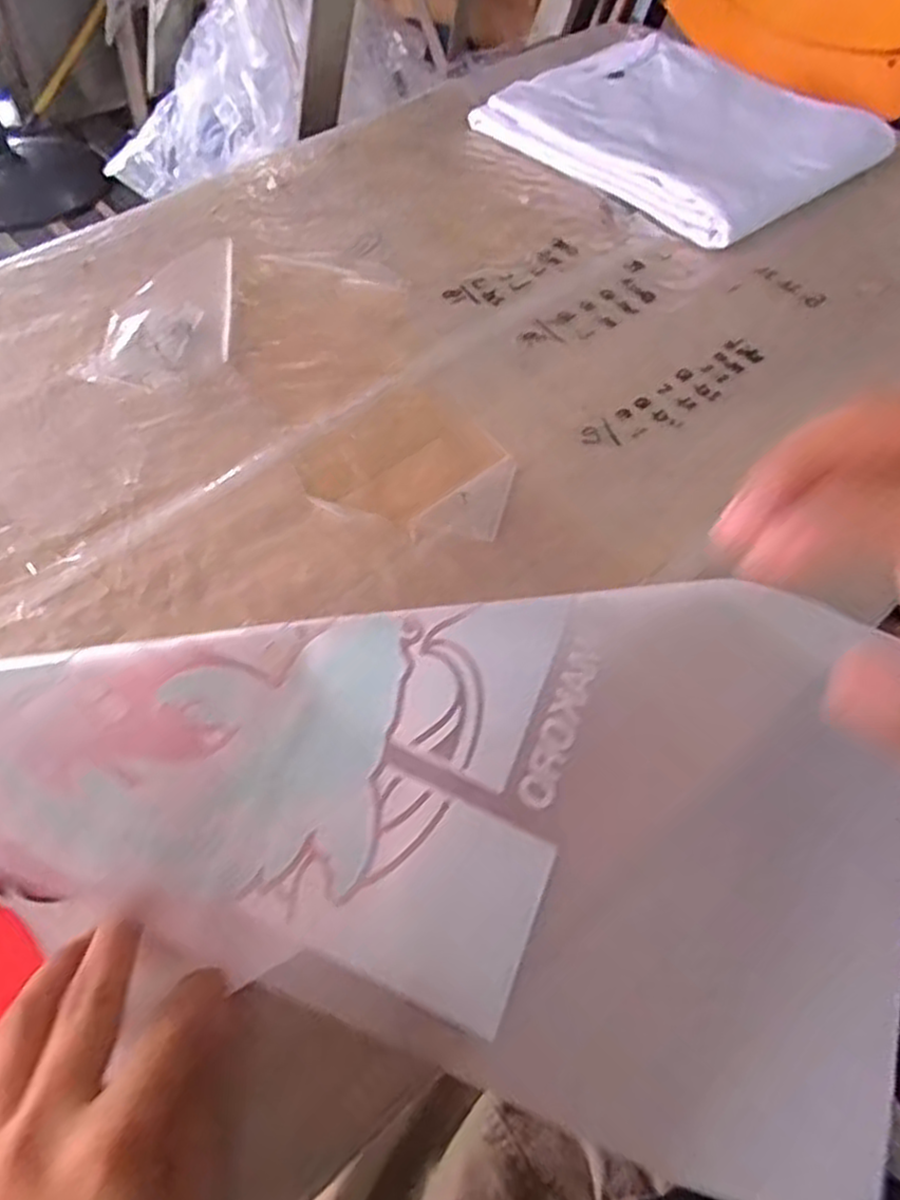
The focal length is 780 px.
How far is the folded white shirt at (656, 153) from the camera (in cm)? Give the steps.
Endpoints: (468, 118), (894, 147)
Actual span ≈ 34.9 cm
Span in pixels = sqrt((894 - 468)^2 + (147 - 118)^2) = 427 px
Distance = focal length * actual span / span in pixels = 780 * 34.9 / 427 = 63.8 cm
